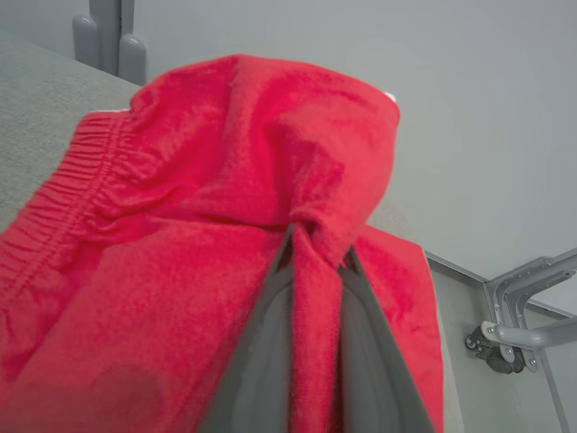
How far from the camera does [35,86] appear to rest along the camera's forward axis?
198 mm

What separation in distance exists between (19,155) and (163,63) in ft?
1.22

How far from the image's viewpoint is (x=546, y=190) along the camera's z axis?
53.7cm

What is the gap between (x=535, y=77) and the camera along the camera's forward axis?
15.38 inches

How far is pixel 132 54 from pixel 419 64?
436 mm

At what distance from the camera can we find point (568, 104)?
1.338ft

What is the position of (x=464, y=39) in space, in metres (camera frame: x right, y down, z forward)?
(0.242, -0.245, 0.373)

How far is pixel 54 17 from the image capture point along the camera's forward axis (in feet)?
1.42

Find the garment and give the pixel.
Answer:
(189, 240)

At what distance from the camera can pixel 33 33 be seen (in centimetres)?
45.0

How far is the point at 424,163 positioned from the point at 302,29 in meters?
0.32

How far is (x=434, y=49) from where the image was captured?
0.39m

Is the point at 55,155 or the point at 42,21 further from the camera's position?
the point at 42,21

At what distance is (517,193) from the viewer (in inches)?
21.88

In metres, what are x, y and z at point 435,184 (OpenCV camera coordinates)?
(0.306, -0.068, 0.581)

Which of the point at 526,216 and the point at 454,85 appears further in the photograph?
the point at 526,216

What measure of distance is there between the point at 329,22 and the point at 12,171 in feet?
1.26

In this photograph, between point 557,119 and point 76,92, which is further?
point 557,119
